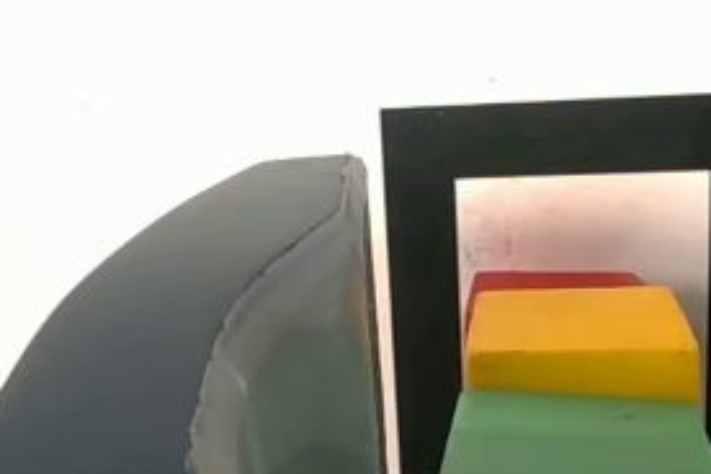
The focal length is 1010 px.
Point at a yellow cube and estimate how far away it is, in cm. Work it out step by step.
Pixel: (562, 341)
Edge pixels: (470, 331), (697, 346)
Span in the image = √((697 - 470)² + (346 - 331)²) = 227 px
Actual span ≈ 4.0 cm
Depth = focal length · actual span / span in the image = 1010 · 4.0 / 227 = 17.8 cm
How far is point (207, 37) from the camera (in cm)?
25.4
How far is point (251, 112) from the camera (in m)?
0.257
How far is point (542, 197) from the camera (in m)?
0.249
